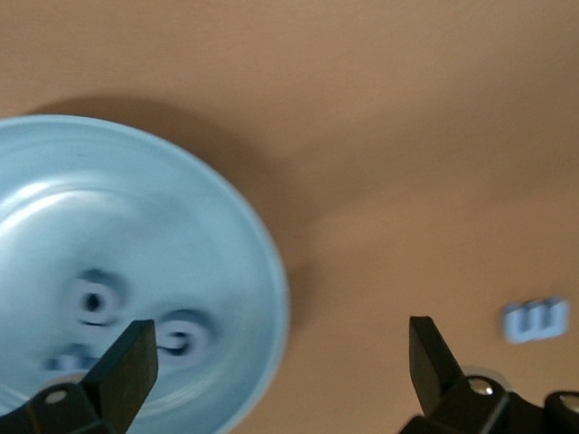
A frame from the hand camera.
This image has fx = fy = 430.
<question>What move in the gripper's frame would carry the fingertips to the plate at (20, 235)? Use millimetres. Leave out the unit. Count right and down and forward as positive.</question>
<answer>-135, -20, +54</answer>
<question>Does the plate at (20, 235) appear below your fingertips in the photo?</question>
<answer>Nope.</answer>
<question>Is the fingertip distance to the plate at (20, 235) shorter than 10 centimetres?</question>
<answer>Nope.</answer>
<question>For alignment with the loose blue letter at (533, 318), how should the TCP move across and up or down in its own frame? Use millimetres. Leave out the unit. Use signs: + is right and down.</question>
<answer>+147, +42</answer>
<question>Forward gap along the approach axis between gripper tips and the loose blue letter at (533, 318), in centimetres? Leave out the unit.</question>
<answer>9.0</answer>
